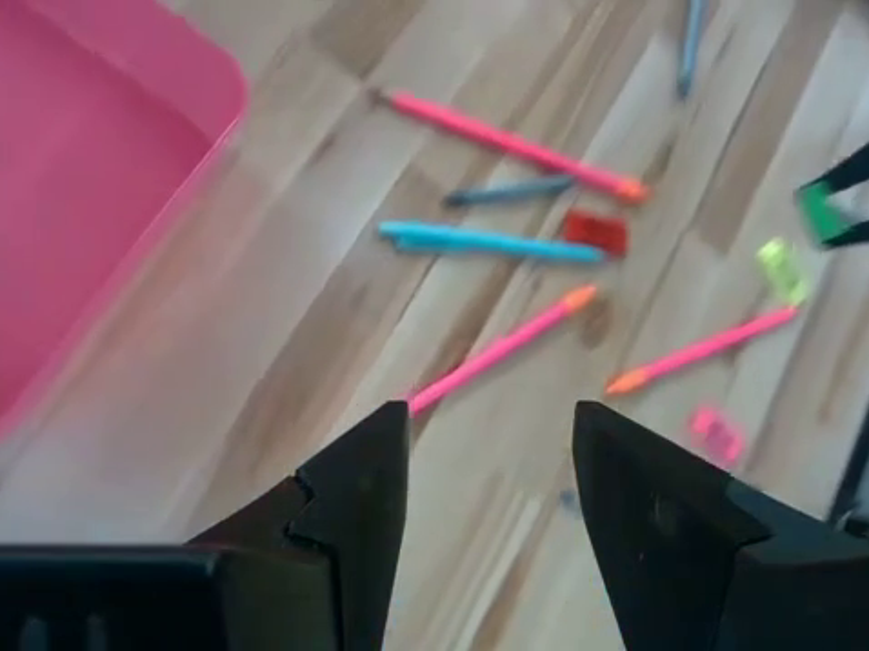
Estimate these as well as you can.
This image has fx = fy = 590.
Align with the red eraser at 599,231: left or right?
right

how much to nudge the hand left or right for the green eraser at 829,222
right 0.129 m

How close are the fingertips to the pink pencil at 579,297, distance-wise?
about 0.265 m

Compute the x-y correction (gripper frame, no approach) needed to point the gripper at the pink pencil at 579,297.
right 0.069 m / down 0.050 m

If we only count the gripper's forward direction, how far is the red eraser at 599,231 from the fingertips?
about 0.276 m

